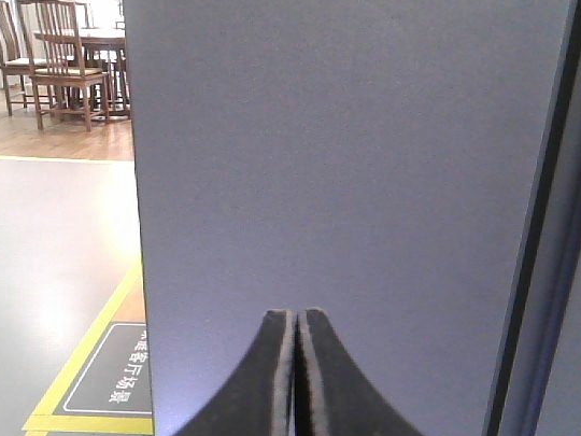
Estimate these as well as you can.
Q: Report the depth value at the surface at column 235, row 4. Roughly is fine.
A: 0.45 meters
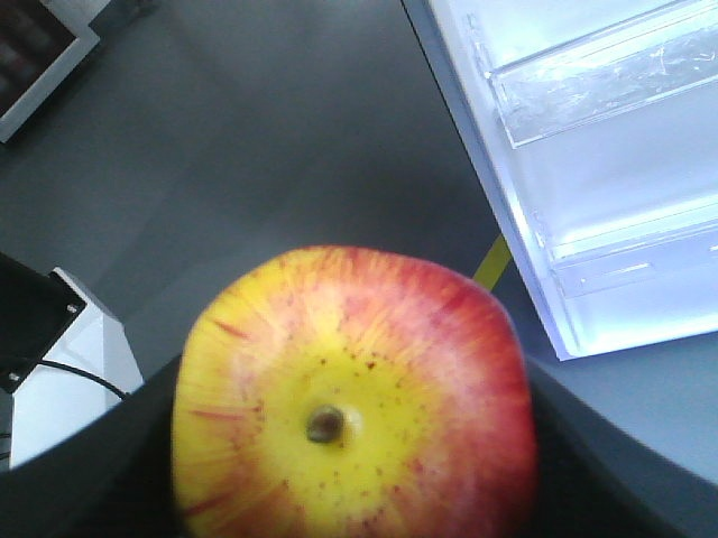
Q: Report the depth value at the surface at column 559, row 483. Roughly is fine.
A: 0.08 meters
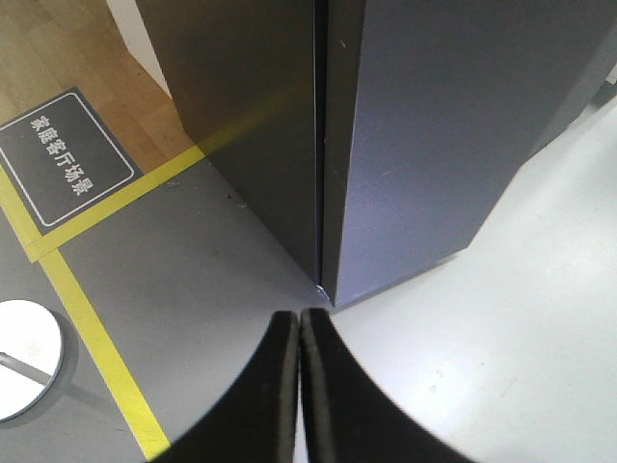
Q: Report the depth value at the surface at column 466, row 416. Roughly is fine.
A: 1.01 meters
